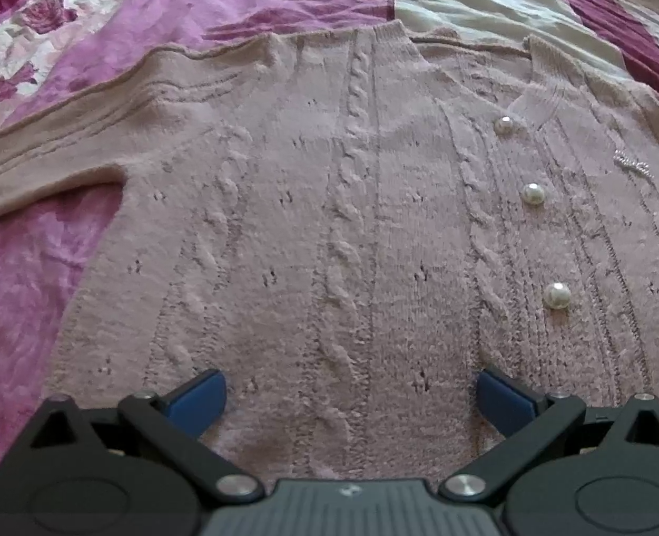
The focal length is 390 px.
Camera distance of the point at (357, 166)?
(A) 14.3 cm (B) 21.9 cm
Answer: B
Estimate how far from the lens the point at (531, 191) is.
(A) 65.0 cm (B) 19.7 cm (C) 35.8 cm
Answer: B
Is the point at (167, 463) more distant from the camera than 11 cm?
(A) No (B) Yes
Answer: A
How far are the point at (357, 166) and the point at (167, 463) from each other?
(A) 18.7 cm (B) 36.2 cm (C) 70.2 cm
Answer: A
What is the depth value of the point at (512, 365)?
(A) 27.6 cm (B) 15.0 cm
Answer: B
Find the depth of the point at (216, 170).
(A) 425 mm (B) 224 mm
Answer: B
